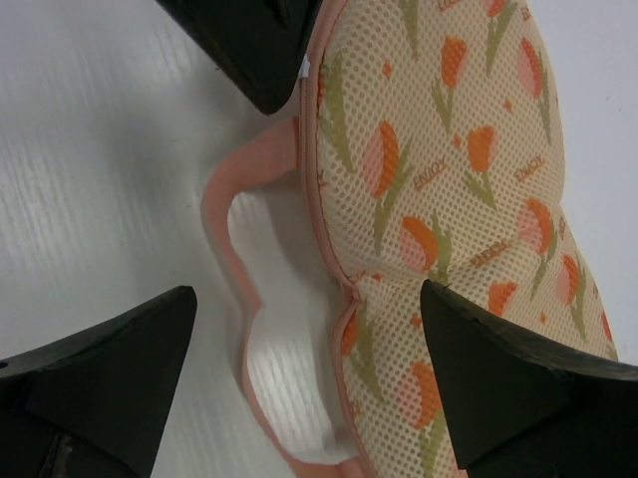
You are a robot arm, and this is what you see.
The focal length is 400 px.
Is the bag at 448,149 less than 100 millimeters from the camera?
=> no
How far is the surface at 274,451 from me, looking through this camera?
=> Around 202 millimeters.
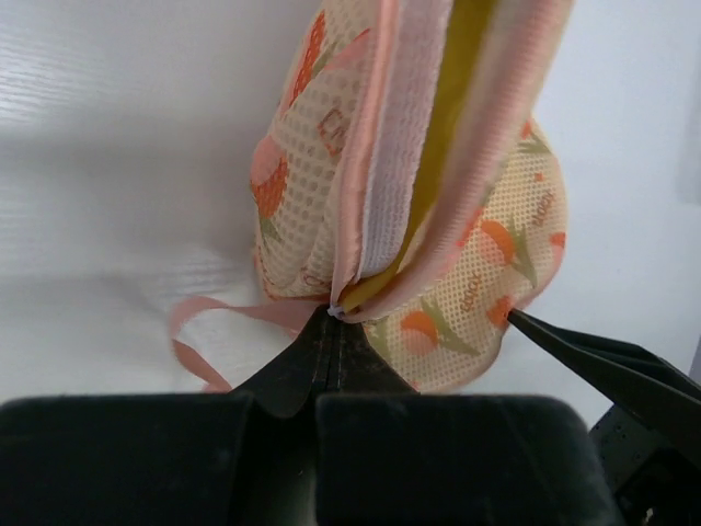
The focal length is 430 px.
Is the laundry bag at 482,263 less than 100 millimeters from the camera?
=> no
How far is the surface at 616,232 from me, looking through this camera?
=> Around 392 millimeters.
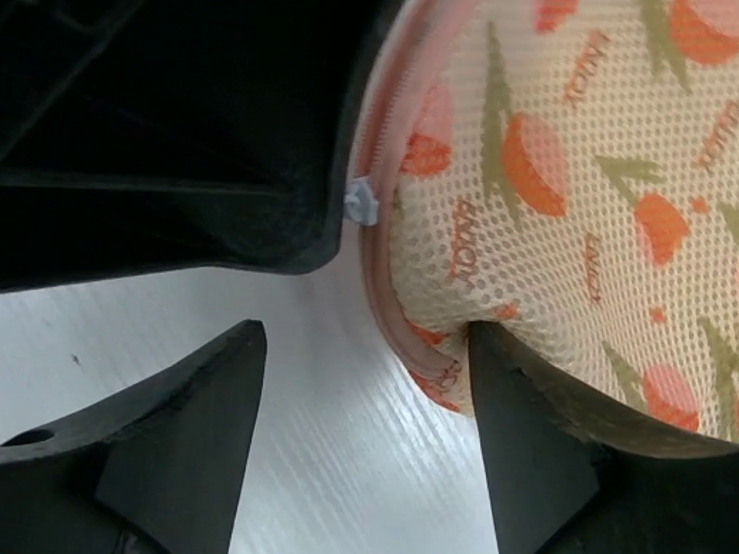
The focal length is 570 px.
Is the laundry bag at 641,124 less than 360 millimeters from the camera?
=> yes
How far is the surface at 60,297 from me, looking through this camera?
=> Around 176 millimeters.
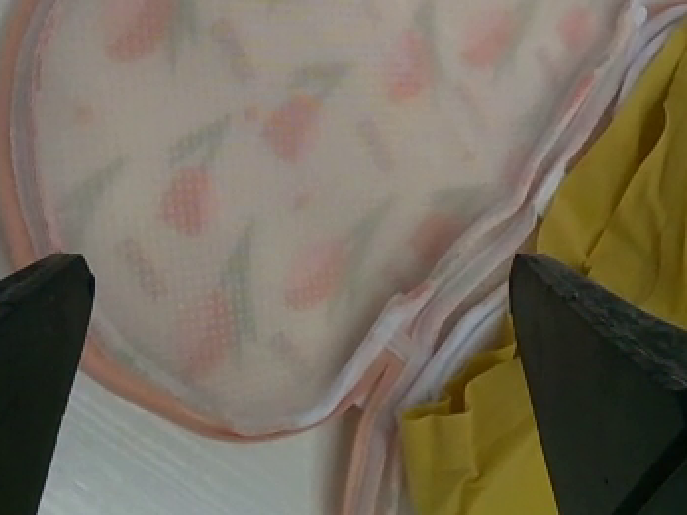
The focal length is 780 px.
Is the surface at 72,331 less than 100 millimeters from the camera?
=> no
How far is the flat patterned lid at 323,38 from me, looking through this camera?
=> Around 262 millimeters.
